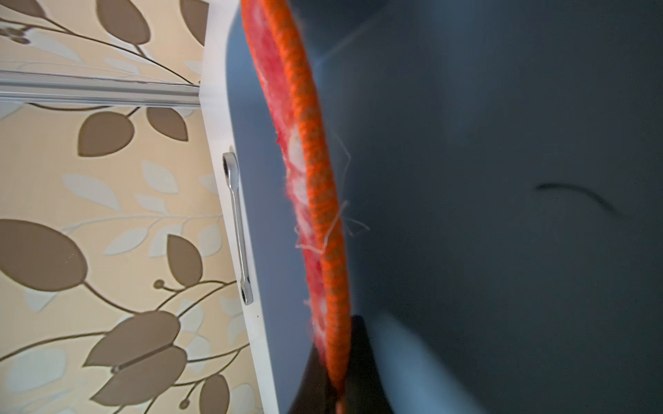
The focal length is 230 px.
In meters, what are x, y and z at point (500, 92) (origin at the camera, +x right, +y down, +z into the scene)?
(0.039, -0.024, 0.055)

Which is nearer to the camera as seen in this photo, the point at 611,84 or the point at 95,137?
the point at 611,84

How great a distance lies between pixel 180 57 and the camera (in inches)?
15.50

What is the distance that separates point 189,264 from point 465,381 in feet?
1.78

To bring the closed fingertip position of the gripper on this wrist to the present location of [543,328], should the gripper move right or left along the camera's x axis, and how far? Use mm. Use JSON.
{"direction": "right", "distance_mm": 52}

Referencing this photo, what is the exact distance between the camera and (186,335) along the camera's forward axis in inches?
18.71

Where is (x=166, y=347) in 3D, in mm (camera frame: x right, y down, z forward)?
(-335, 266, 456)

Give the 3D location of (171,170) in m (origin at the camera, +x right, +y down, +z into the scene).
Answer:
(-0.344, -0.063, 0.481)

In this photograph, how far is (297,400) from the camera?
6.1 centimetres

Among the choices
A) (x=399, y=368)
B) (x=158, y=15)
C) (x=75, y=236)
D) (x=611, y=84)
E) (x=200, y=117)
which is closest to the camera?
(x=611, y=84)

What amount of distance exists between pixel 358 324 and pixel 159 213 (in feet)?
1.71

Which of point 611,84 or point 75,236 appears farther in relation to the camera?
point 75,236

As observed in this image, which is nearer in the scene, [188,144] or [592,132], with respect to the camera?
[592,132]

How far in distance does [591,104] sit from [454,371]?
8.4 cm

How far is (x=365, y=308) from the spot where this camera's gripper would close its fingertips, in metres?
0.03

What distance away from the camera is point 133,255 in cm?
43.8

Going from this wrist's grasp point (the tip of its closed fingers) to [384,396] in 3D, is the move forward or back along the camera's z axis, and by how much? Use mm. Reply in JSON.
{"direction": "back", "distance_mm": 33}

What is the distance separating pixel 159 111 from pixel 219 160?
21.9cm

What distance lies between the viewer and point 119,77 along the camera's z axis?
1.353 feet

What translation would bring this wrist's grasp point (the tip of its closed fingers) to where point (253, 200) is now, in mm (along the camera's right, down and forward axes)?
(-43, -52, 24)

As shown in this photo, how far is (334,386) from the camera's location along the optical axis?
0.07 m

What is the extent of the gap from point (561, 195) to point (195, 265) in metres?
0.58

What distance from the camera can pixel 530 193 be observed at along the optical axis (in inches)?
2.17

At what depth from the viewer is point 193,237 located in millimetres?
494

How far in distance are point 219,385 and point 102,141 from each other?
1.683ft

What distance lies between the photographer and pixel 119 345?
419 millimetres

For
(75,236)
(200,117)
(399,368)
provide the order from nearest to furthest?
1. (399,368)
2. (75,236)
3. (200,117)
